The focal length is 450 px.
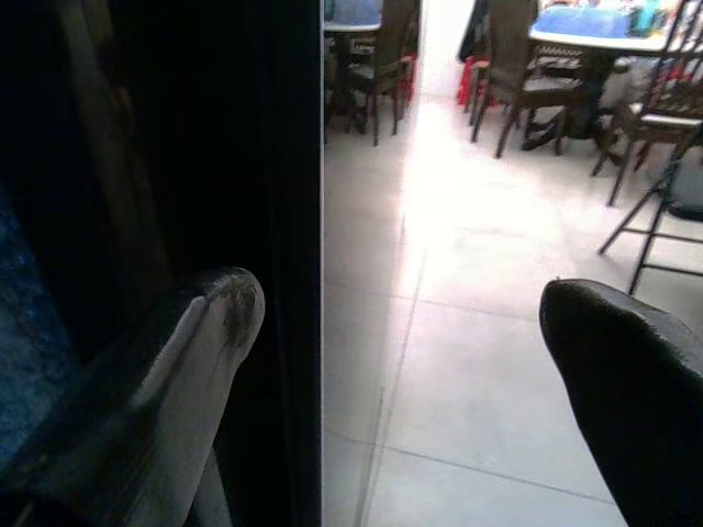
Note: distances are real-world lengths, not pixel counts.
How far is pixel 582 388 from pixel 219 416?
0.232 feet

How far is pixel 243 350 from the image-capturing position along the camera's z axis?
98 mm

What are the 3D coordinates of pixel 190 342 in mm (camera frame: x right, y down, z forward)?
(-25, 12, 67)

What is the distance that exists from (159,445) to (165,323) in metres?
0.018

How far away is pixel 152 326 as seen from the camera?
6.9cm

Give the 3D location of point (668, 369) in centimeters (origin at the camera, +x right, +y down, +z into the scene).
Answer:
(4.6, 1.6, 6.4)

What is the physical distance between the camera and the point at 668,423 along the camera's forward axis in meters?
0.064

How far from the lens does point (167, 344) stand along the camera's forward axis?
0.064 m

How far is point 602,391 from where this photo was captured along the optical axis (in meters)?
0.080

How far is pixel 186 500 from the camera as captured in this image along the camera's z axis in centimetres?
7.1

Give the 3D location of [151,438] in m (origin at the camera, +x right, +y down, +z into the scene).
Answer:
(-0.026, 0.023, 0.057)

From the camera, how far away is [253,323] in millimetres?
102

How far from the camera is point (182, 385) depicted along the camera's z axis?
0.065 metres

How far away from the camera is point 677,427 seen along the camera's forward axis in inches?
2.48

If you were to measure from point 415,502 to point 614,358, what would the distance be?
921 millimetres
